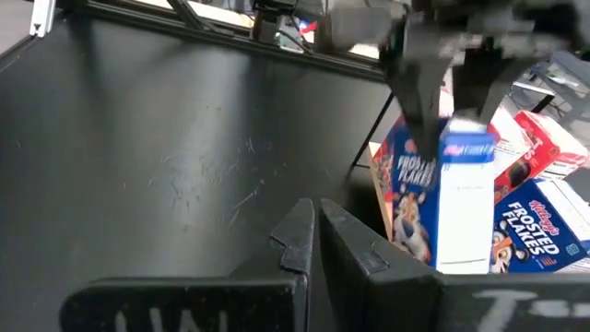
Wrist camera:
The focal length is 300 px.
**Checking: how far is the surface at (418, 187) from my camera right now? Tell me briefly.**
Approximately 0.222 m.

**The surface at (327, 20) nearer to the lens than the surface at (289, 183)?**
yes

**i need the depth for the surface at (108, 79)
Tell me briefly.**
0.453 m from the camera.

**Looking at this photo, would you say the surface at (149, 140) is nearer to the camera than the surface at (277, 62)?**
yes

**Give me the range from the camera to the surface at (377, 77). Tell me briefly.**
Approximately 0.692 m.

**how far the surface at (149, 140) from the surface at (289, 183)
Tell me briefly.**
I get 0.192 m.

